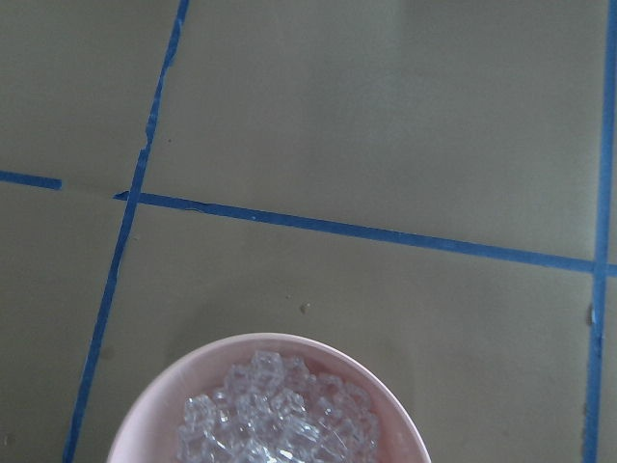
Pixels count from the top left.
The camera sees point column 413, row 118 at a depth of 40 cm.
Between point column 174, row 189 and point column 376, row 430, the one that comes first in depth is point column 376, row 430.
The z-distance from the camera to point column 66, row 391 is 38 cm.
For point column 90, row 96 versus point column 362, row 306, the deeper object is point column 90, row 96.
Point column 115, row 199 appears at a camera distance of 41 cm.
